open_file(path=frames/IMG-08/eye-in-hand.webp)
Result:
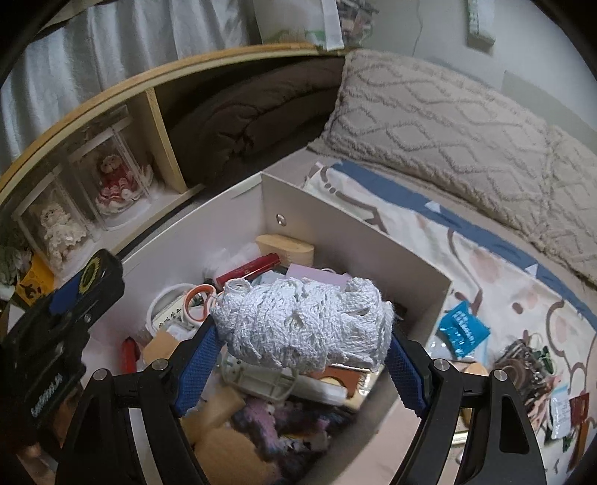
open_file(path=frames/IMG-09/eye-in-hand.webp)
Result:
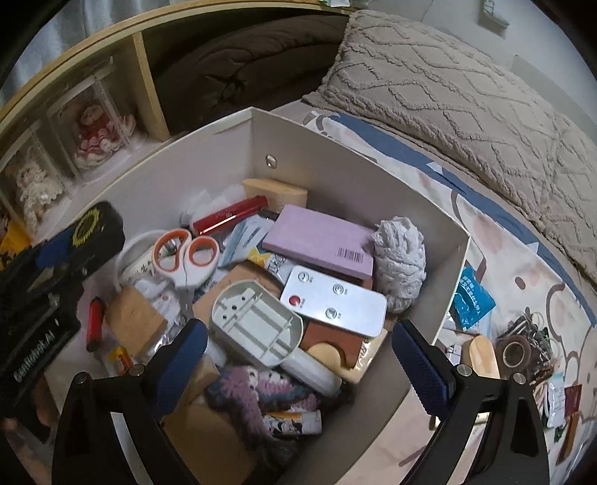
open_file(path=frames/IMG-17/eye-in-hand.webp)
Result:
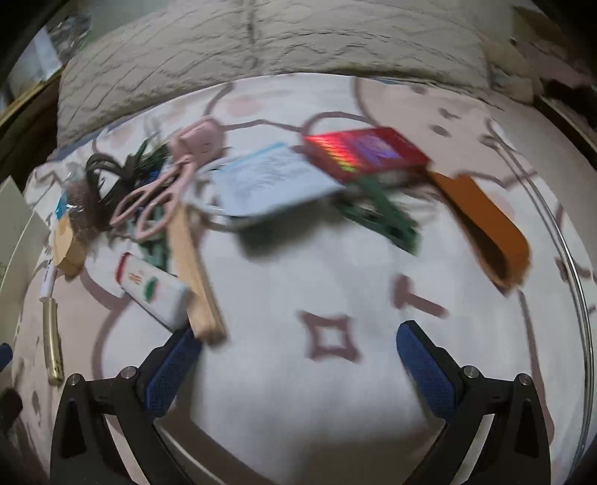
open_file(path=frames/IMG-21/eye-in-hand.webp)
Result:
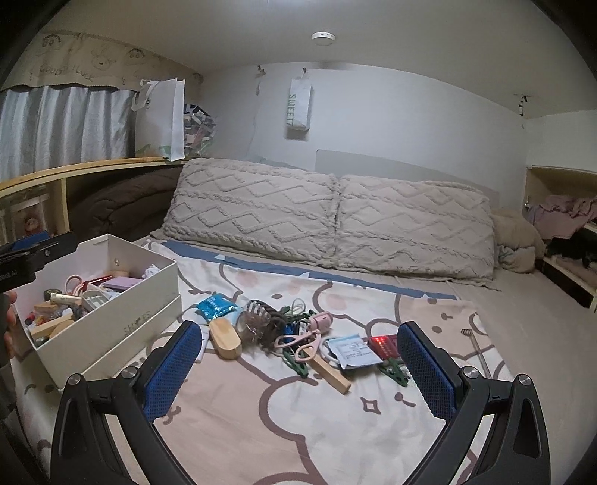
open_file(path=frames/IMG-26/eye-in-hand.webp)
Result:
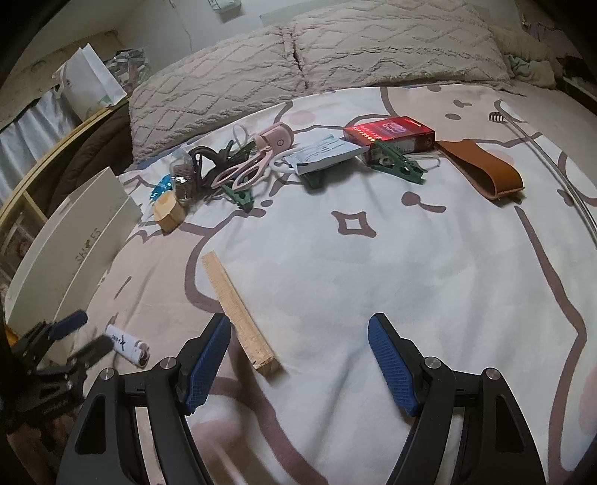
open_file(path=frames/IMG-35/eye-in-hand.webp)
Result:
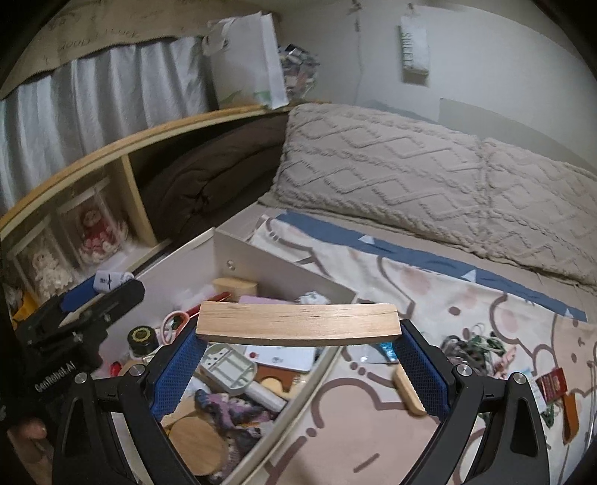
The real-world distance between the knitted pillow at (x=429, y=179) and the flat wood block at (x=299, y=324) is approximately 24 inches.
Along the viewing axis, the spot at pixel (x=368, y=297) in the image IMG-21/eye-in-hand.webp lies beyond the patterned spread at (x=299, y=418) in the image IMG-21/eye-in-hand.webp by 10 inches.
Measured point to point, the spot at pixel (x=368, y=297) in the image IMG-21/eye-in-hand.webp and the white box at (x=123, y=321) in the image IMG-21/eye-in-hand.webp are 18 inches apart.
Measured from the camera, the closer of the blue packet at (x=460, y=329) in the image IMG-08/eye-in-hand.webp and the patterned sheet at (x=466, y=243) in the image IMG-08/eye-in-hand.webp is the blue packet.
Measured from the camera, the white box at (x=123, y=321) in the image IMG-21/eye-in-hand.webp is 10 inches away.
